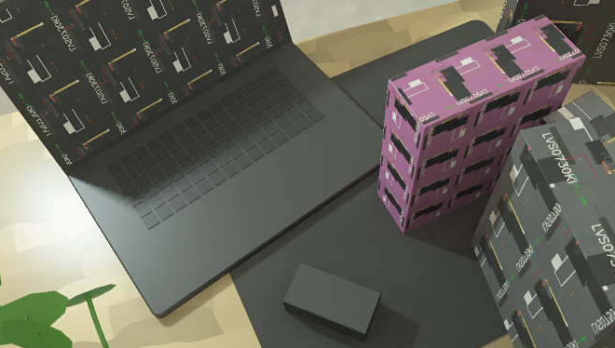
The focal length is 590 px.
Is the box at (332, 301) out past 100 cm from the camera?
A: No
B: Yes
A
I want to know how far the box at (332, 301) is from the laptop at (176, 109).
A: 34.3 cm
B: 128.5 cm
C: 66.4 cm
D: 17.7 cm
A
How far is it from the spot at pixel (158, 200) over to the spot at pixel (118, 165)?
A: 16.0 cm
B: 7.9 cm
B
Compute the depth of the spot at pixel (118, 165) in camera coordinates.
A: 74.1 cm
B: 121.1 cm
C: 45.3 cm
A
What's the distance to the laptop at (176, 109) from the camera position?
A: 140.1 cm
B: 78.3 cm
B
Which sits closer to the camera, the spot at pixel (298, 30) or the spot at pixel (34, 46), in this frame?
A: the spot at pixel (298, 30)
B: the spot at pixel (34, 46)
B
